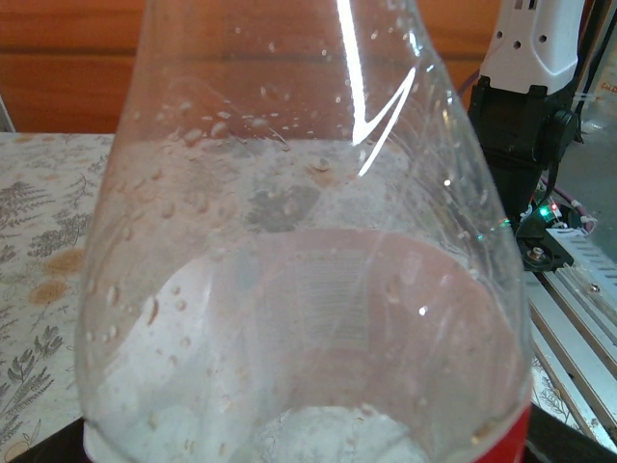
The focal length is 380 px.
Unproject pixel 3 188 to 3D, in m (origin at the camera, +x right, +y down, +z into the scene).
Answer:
(-0.381, -0.052, 0.463)

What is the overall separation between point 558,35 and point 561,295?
20.9 cm

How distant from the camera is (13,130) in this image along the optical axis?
2.237ft

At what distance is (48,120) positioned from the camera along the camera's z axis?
676 millimetres

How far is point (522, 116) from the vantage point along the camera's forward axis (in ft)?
1.078

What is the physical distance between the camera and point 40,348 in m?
0.262

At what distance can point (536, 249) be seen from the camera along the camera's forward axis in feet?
1.164

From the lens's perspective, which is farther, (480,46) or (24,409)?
(480,46)

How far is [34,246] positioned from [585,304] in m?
0.500

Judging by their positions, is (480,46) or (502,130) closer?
(502,130)

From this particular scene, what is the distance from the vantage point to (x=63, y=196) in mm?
450

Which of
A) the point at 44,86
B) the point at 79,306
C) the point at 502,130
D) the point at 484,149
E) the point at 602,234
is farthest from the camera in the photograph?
the point at 44,86

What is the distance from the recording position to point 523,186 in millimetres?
364

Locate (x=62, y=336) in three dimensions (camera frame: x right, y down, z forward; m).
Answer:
(-0.180, 0.077, 0.272)

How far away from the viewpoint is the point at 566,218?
16.55 inches

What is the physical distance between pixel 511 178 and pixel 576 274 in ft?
0.343

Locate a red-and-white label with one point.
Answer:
(511, 435)

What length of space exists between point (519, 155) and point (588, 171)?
0.970 ft

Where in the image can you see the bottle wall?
[308, 241]
